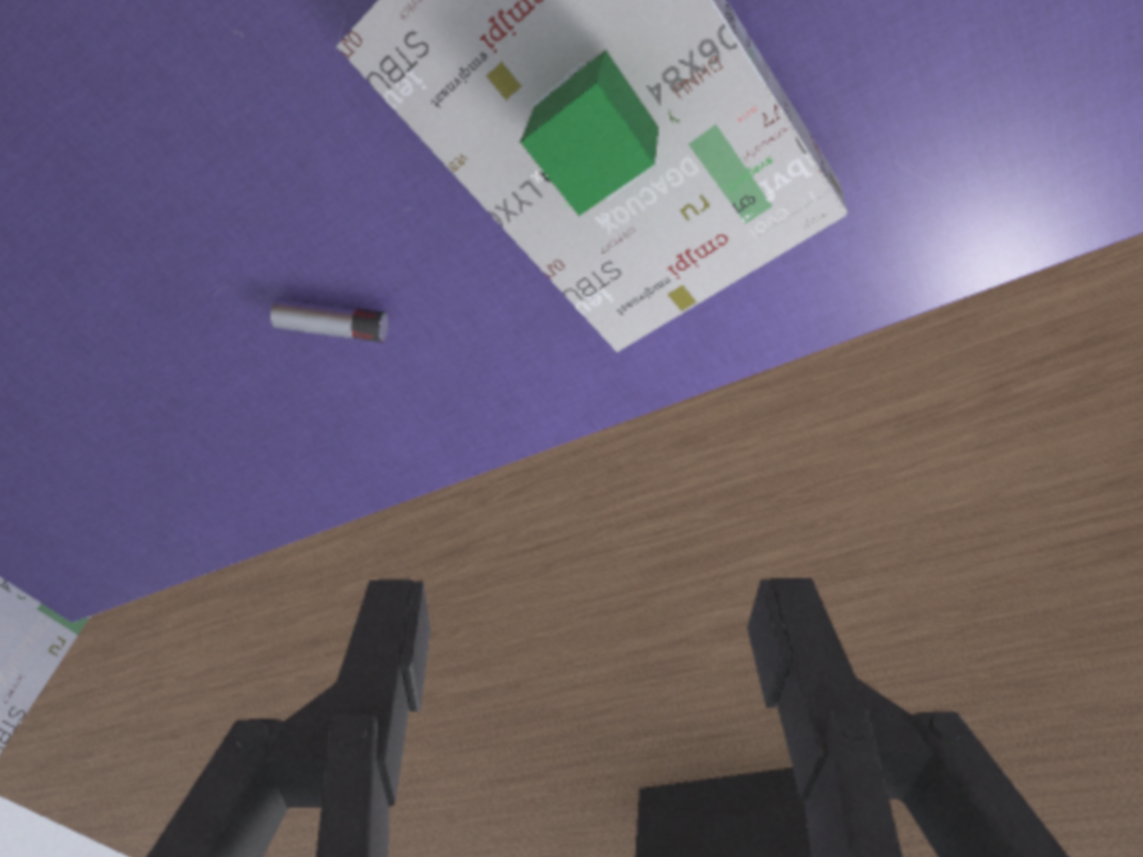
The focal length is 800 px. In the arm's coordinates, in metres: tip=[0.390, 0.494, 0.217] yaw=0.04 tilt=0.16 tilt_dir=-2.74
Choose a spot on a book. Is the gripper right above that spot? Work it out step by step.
Book: pixel (685, 69)
Where the gripper would land: (654, 99)
Error right in the picture: about 0.012 m
Error up in the picture: about 0.014 m
Picture right, in the arm's axes = (cos(yaw), sin(yaw)) = (cos(0.04), sin(0.04)) = (0.999, 0.040)
Picture up, in the arm's axes = (-sin(yaw), cos(yaw)) = (-0.040, 0.999)
Move = error right * picture right + error up * picture up = 0.012 * (0.999, 0.040) + 0.014 * (-0.040, 0.999) = (0.011, 0.014) m
Goal = tip + move = (0.390, 0.494) + (0.011, 0.014) = (0.401, 0.508) m
Length of the move = sqrt(0.011^2 + 0.014^2) = 0.018 m
Lined up (within 0.02 m)? 0.018 < 0.02, so yes
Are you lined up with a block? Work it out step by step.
Block: pixel (591, 135)
Where the gripper would land: (654, 99)
Error right in the picture: about -0.022 m
Error up in the picture: about -0.001 m
Picture right, in the arm's axes = (cos(yaw), sin(yaw)) = (cos(0.04), sin(0.04)) = (0.999, 0.040)
Picture up, in the arm's axes = (-sin(yaw), cos(yaw)) = (-0.040, 0.999)
Move = error right * picture right + error up * picture up = -0.022 * (0.999, 0.040) + (-0.001) * (-0.040, 0.999) = (-0.022, -0.002) m
Goal = tip + move = (0.390, 0.494) + (-0.022, -0.002) = (0.368, 0.492) m
Length of the move = sqrt((-0.022)^2 + (-0.002)^2) = 0.022 m
Lined up (within 0.02 m)? 0.022 >= 0.02, so no
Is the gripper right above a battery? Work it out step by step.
Battery: pixel (329, 320)
Where the gripper would land: (654, 99)
Error right in the picture: about -0.175 m
Error up in the picture: about -0.145 m
Picture right, in the arm's axes = (cos(yaw), sin(yaw)) = (cos(0.04), sin(0.04)) = (0.999, 0.040)
Picture up, in the arm's axes = (-sin(yaw), cos(yaw)) = (-0.040, 0.999)
Move = error right * picture right + error up * picture up = -0.175 * (0.999, 0.040) + (-0.145) * (-0.040, 0.999) = (-0.169, -0.152) m
Goal = tip + move = (0.390, 0.494) + (-0.169, -0.152) = (0.221, 0.342) m
Length of the move = sqrt((-0.169)^2 + (-0.152)^2) = 0.227 m
Lined up (within 0.02 m)? 0.227 >= 0.02, so no
